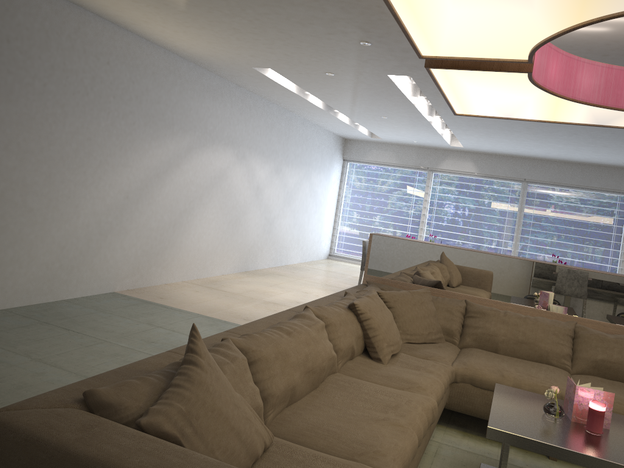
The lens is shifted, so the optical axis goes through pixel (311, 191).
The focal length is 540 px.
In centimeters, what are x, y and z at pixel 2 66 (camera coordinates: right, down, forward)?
(-225, -91, 392)

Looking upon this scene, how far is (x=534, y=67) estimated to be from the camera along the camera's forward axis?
2443 millimetres

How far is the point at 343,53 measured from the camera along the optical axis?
4.70 metres

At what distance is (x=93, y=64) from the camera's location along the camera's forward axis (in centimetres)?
470

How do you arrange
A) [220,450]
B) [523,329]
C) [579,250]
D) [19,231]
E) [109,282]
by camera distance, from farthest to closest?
[579,250], [109,282], [19,231], [523,329], [220,450]

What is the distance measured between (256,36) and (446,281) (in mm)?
2537

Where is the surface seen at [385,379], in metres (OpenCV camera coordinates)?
(0.36, 0.92, 2.64)

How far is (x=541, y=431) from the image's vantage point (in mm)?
2207

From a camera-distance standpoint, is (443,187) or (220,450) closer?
(220,450)

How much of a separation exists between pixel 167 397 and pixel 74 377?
2.02 metres

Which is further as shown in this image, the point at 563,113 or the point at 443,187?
the point at 443,187

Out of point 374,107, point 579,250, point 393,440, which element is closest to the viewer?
point 393,440

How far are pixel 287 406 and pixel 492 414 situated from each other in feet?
2.98

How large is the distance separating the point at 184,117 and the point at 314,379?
4317 mm

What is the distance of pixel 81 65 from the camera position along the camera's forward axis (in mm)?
4582

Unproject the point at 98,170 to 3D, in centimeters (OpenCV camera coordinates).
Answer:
(-195, -19, 492)

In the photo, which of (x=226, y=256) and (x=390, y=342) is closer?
(x=390, y=342)

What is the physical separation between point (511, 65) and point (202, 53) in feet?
12.6

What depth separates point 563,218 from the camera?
31.6 feet

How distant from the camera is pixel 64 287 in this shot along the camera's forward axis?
474 cm

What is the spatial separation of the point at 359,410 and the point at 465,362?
122cm

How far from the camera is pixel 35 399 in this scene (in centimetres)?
134

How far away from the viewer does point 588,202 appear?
9.58 m
